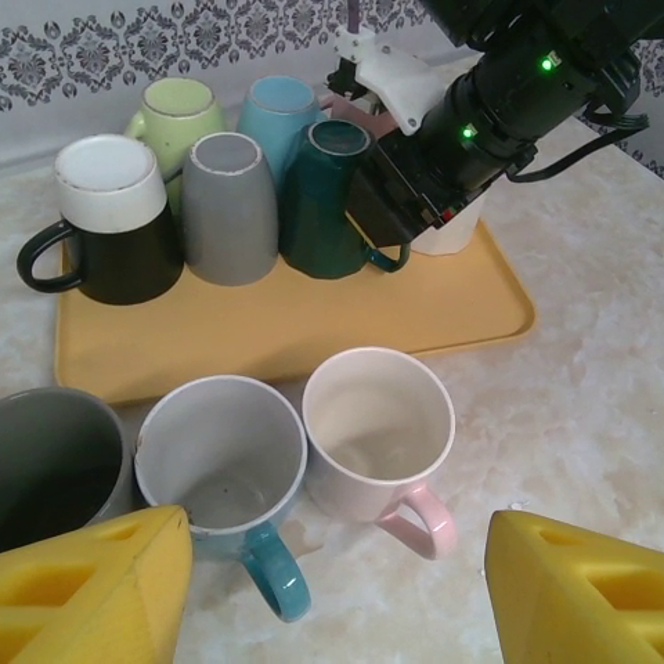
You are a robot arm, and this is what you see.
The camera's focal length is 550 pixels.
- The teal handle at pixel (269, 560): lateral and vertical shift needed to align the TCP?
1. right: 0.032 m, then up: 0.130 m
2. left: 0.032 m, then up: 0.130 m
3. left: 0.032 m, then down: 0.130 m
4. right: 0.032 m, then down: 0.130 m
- 3.
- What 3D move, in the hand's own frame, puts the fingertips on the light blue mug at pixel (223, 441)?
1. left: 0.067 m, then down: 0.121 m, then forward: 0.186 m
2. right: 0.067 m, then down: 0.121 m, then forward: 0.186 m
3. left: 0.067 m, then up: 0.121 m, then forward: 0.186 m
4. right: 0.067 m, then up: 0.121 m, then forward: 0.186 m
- 1.
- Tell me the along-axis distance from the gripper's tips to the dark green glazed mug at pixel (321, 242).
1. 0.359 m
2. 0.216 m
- 1.
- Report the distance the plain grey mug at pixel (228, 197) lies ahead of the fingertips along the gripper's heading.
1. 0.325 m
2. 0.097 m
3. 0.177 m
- 1.
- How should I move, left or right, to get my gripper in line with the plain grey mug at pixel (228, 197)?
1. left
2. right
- 1.
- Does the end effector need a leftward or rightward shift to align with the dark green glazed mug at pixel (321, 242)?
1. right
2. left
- 2.
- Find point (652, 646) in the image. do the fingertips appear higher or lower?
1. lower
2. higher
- 2.
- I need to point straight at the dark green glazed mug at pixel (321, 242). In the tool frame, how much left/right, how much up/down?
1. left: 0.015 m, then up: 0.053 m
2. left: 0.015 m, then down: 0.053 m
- 2.
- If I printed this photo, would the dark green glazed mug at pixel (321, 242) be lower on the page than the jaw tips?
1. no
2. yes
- 1.
